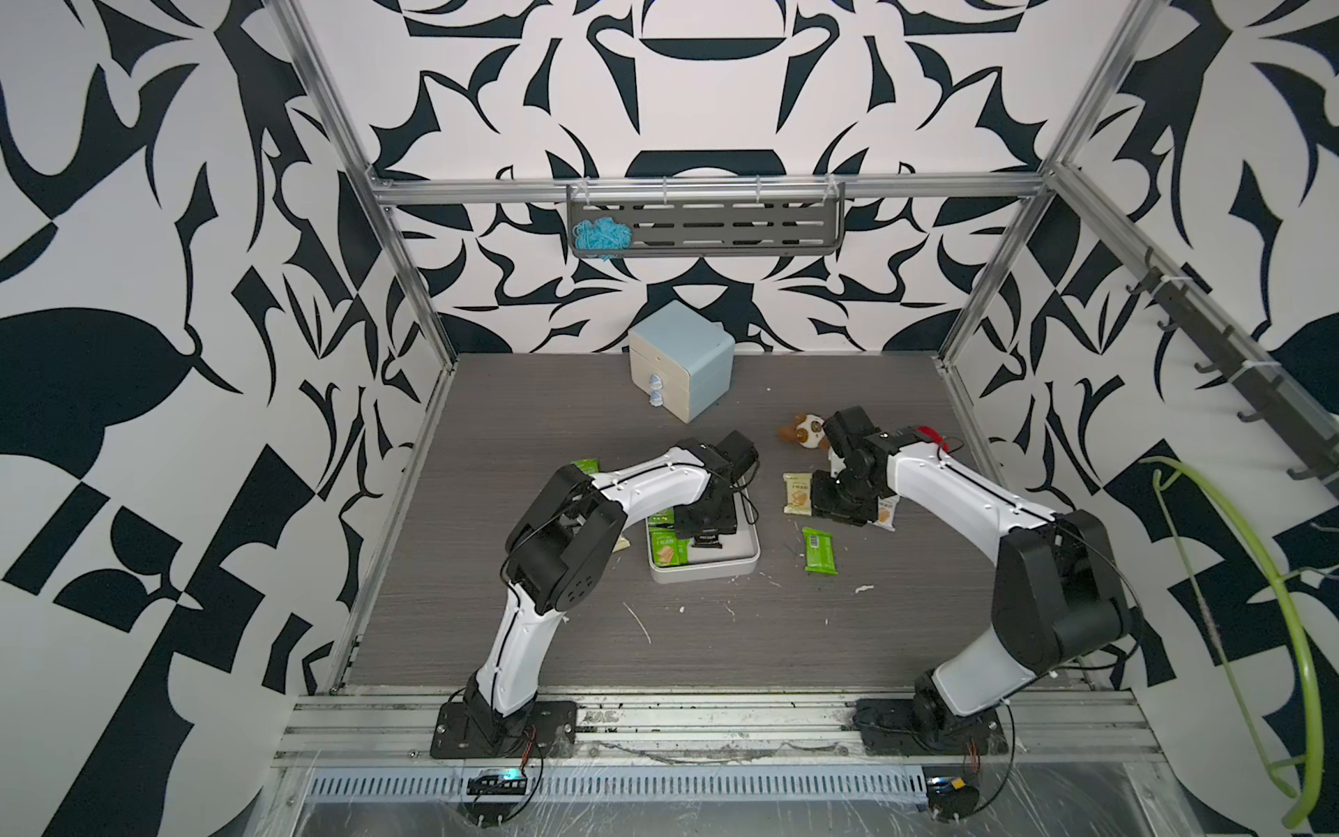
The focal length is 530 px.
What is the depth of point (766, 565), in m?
0.910
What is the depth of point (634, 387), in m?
1.163
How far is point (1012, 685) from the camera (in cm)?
54.7
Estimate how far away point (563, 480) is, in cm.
55.5
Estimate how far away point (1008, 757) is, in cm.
72.3
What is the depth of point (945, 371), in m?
1.234
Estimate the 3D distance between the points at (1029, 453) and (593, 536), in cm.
89.7
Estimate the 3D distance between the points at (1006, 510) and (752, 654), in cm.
46.5
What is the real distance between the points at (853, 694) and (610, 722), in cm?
36.3
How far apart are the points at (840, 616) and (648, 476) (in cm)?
46.7
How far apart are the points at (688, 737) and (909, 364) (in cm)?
90.5
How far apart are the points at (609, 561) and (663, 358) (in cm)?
53.3
